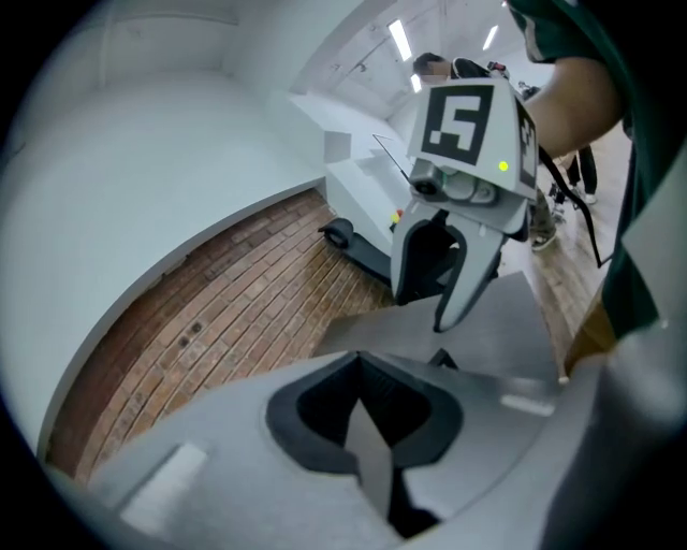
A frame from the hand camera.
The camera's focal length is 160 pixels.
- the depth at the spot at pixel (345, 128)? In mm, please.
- approx. 1029 mm
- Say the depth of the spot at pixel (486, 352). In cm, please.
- approx. 24.9 cm
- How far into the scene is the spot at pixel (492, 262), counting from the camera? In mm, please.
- approx. 89 mm
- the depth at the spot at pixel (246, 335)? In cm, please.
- approx. 56.8 cm
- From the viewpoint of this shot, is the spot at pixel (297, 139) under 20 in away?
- no
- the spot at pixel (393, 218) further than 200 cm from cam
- no
